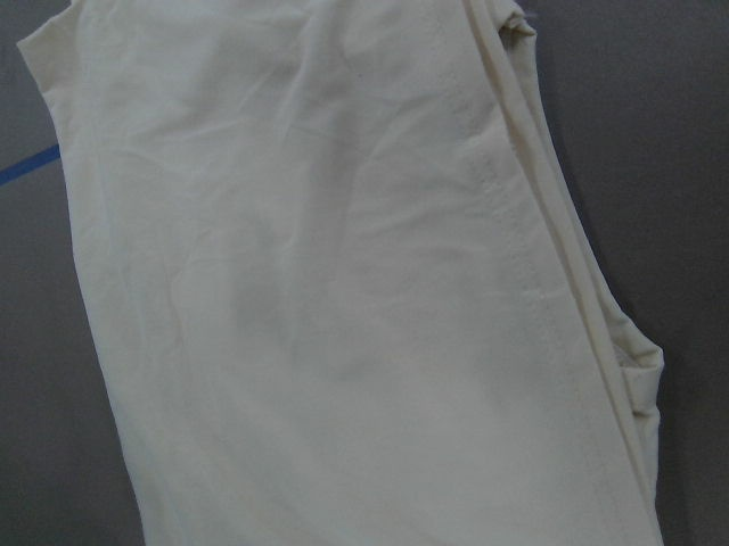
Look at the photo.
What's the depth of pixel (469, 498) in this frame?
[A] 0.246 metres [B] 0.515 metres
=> [A] 0.246 metres
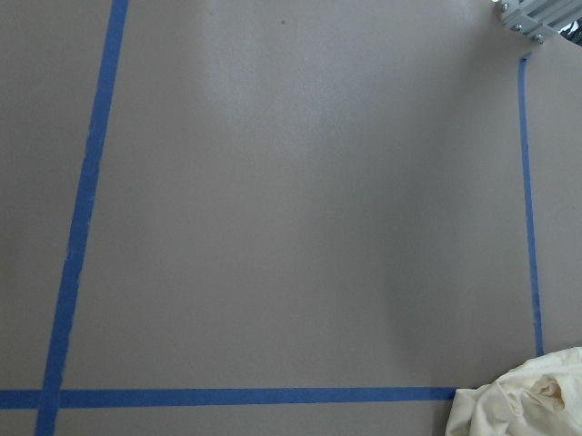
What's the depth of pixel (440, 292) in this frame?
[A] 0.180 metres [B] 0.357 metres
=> [B] 0.357 metres
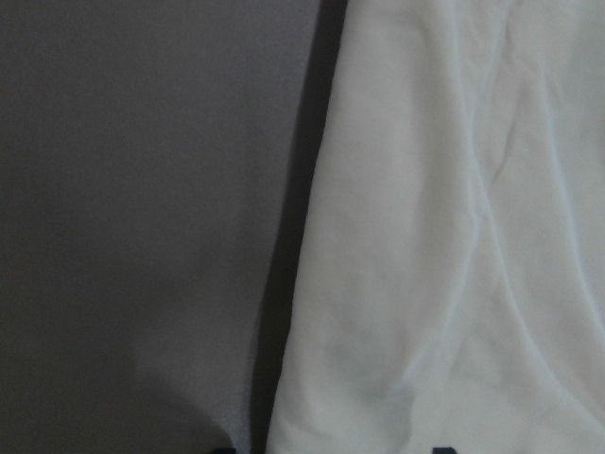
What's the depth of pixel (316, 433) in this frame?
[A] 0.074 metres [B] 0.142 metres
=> [B] 0.142 metres
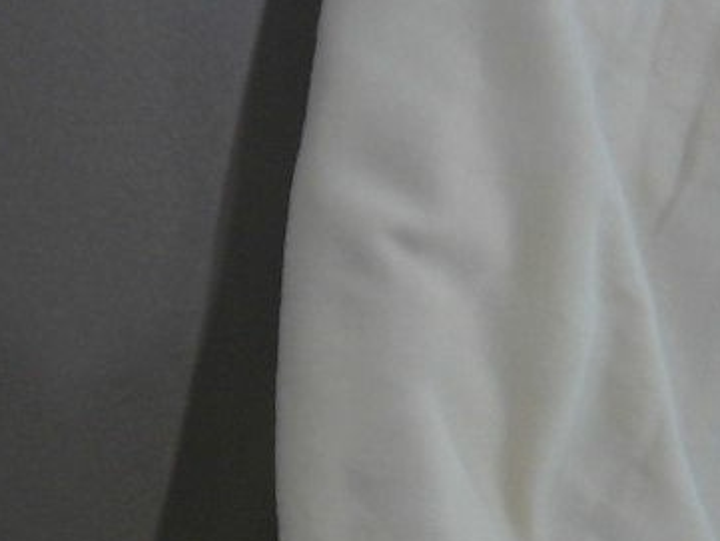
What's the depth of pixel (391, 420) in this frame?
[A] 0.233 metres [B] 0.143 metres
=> [B] 0.143 metres
